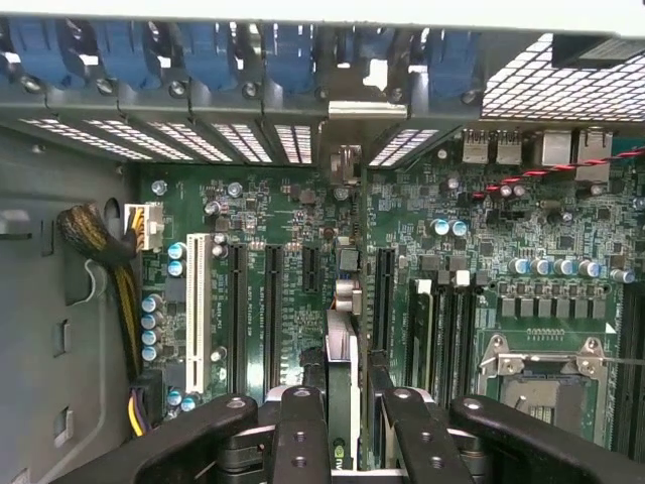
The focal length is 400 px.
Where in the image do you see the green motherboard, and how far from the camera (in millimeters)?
(504,232), 223 millimeters

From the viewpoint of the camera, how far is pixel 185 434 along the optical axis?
0.086 m

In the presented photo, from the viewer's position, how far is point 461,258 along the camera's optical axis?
219mm

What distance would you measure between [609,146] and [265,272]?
0.606 feet

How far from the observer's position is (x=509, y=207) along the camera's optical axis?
22.1cm

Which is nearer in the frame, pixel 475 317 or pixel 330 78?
pixel 330 78

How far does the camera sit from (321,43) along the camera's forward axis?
0.350ft

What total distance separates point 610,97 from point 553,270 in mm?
108

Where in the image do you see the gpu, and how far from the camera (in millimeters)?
(341, 393), 129 millimeters

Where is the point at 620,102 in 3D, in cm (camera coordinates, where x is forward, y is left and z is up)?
(15.0, -11.5, 5.5)

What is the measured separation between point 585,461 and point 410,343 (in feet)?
0.485

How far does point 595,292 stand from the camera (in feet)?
0.740

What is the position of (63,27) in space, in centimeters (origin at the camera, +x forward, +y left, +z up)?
(9.6, 6.3, 5.4)

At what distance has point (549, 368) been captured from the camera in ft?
0.742

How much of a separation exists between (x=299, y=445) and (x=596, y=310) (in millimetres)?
210

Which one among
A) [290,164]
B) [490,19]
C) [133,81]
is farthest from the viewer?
[290,164]

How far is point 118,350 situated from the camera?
0.694 feet

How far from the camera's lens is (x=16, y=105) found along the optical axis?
0.364 feet

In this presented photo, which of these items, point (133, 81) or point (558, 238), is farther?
point (558, 238)
